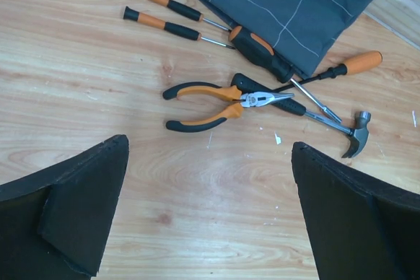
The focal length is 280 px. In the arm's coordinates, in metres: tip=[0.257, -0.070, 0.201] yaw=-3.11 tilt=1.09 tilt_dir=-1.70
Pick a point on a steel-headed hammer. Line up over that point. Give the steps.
Steel-headed hammer: at (356, 134)
Going straight down, the gripper lands at: (163, 154)
Offset right in the image ≈ 0.266 m
Offset up in the image ≈ 0.037 m
Image right, in the arm's axes = (cos(yaw), sin(yaw)) = (cos(-3.11), sin(-3.11)) = (-1.000, -0.032)
Image up, in the arm's axes = (-sin(yaw), cos(yaw)) = (0.032, -1.000)
Move = offset right · image right + offset up · image up = 0.266 · (-1.000, -0.032) + 0.037 · (0.032, -1.000) = (-0.265, -0.046) m
New position = tip + move = (0.257, -0.070) + (-0.265, -0.046) = (-0.008, -0.116) m
Distance to move = √((-0.265)² + (-0.046)²) = 0.269 m
Lined up to begin with (within 0.02 m)? 0.269 ≥ 0.02, so no
